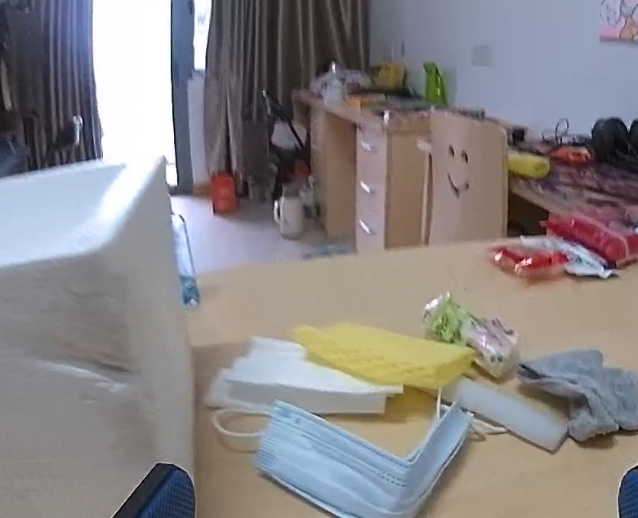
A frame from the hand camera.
How far is the spot at column 440, row 432 located from the spot at column 304, row 205? Measure in centimeters.
Approx. 251.3 cm.

Depth estimate for the spot at column 385, row 514, please. Measure in centimeters.
Approx. 20.3 cm.

The spot at column 349, row 504 is how far from the camera? Measure in centimeters.
Approx. 21.5 cm.

does the camera sit more than 10 cm from the spot at column 440, row 432
Yep.

Depth of the spot at column 563, row 99 from the viewer? Measure in centimeters.
Approx. 145.0 cm.

